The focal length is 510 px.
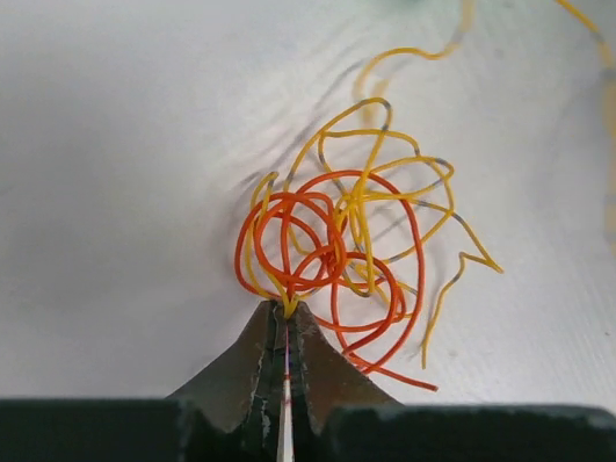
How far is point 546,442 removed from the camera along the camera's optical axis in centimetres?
3.2

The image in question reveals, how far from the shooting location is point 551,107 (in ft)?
0.62

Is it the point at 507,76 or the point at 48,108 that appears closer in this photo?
the point at 48,108

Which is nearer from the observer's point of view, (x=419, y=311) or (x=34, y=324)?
(x=34, y=324)

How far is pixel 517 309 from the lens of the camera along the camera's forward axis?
0.20 meters

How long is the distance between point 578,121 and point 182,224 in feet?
0.50

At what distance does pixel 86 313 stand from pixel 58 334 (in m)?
0.01

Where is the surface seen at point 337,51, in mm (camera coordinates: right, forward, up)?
(9, 165, 58)

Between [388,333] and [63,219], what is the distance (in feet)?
0.38

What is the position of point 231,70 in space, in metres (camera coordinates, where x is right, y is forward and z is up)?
(-0.024, 0.156, 0.049)

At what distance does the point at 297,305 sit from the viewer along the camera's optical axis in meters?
0.14

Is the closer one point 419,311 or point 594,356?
point 419,311

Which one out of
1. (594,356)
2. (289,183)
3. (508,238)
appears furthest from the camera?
(594,356)

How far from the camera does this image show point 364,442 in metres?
0.03

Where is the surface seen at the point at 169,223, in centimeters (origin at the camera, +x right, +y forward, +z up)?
(-4.3, 15.7, 0.2)

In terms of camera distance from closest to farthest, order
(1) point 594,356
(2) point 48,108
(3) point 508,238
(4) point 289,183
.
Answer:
1. (2) point 48,108
2. (4) point 289,183
3. (3) point 508,238
4. (1) point 594,356

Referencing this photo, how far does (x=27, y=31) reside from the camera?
0.456ft

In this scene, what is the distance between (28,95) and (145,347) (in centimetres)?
8.3

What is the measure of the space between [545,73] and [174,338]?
162 millimetres

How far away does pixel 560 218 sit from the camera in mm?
198

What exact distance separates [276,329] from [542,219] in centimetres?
12.9

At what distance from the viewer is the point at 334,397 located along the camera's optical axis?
0.08 metres

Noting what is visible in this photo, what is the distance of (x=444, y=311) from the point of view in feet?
0.62
